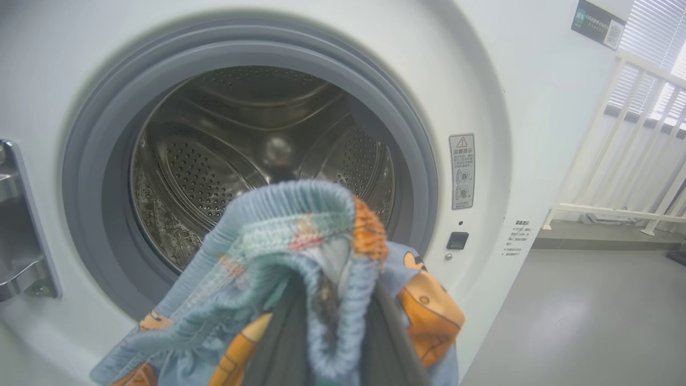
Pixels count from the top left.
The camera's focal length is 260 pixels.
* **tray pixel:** no tray in view
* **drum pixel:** 225,161
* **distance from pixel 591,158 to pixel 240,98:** 1.742 metres
